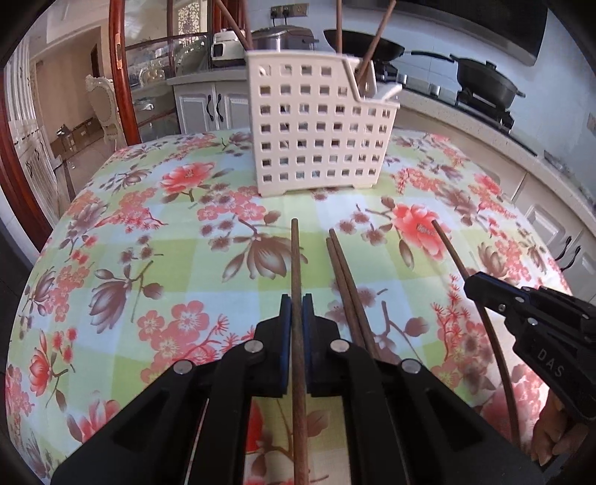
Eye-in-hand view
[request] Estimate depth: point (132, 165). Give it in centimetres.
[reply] The depth is 30.9 cm.
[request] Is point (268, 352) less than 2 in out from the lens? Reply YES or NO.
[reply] NO.
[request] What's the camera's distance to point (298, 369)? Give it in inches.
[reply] Looks like 4.3 in.
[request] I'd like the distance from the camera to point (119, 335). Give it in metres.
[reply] It's 0.129 m away.
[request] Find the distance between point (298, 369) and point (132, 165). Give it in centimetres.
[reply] roughly 40.8 cm
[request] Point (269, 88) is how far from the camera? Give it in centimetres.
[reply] I'd say 15.6 cm.
